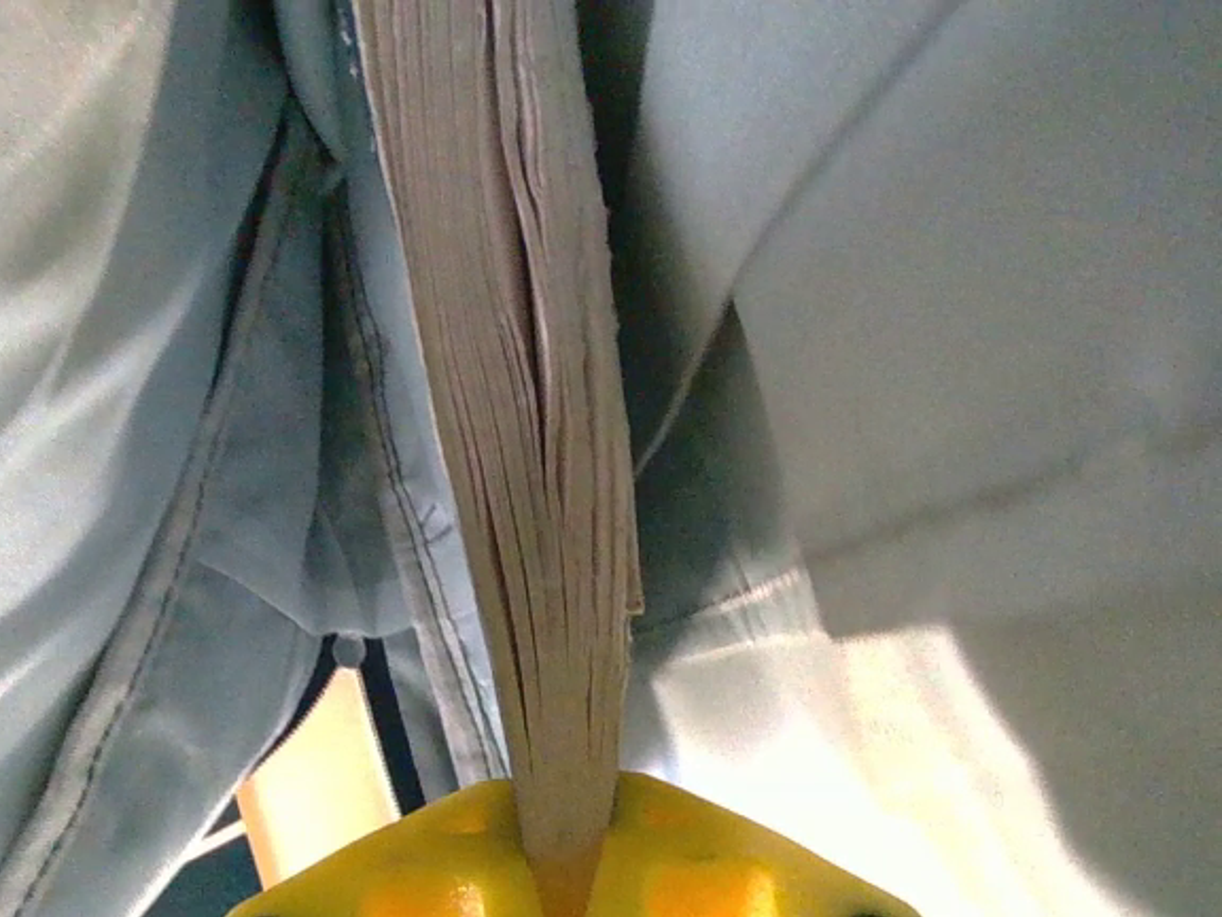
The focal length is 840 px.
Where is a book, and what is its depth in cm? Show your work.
Pixel: (522, 383)
Edges: (457, 511), (631, 480)
Size in the image = sqrt((631 - 457)^2 + (511 - 480)^2) = 177 px
Physical size: about 1.8 cm
Depth = focal length * physical size / size in the image = 840 * 1.8 / 177 = 8.5 cm
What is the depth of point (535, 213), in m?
0.081
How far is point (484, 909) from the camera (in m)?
0.070
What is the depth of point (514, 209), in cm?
8.1
